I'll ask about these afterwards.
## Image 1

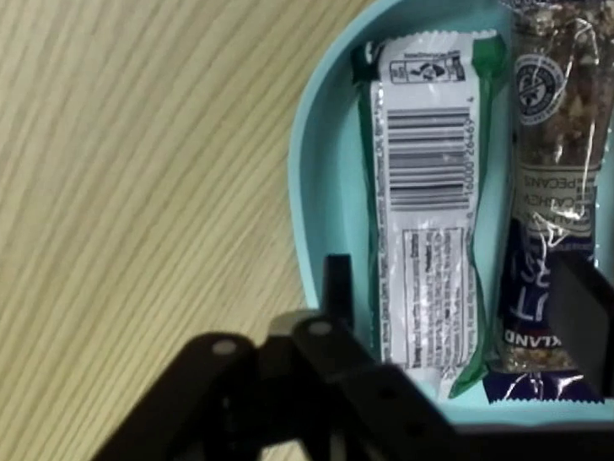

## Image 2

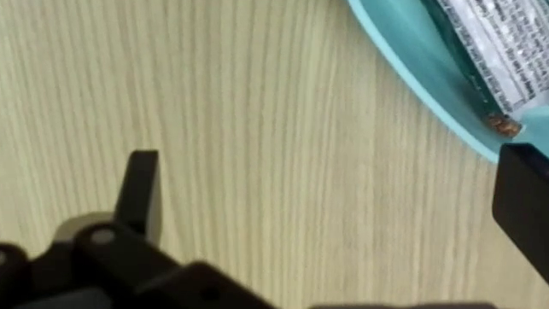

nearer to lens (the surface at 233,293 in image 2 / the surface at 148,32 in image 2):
The surface at 233,293 in image 2.
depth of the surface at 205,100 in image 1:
22cm.
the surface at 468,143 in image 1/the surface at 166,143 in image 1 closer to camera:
The surface at 468,143 in image 1.
